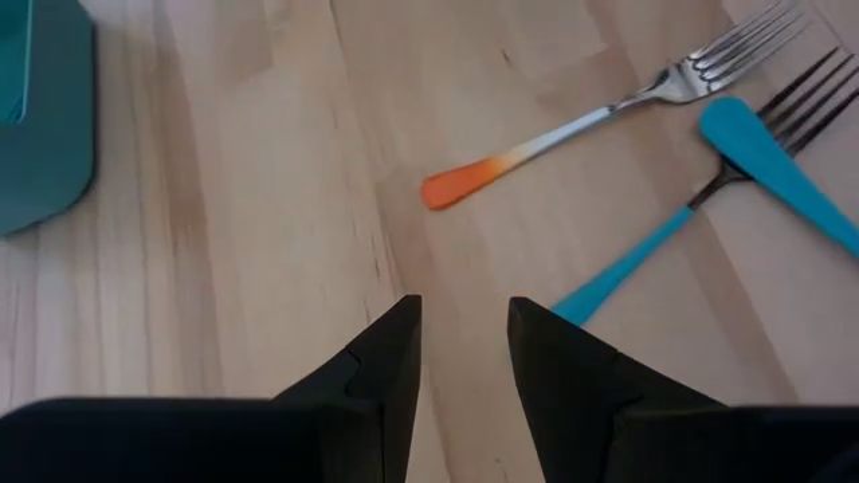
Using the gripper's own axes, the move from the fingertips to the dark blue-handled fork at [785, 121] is 136 mm to the right, 43 mm up and 89 mm forward.
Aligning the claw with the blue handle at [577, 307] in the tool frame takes 52 mm to the right and 33 mm down.
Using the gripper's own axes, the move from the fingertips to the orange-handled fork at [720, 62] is 117 mm to the right, 67 mm up and 111 mm forward.
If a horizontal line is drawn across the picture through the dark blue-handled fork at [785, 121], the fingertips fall below it.
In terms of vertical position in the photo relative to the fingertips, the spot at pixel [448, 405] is further down.
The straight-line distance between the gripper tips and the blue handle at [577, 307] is 94 mm.
